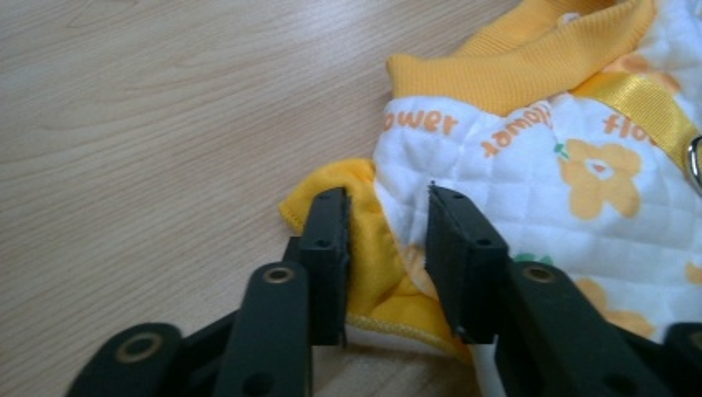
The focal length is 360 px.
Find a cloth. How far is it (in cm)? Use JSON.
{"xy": [583, 194], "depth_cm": 10.0}
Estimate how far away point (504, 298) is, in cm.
6.8
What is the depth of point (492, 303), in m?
0.07
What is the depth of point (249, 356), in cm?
5.1
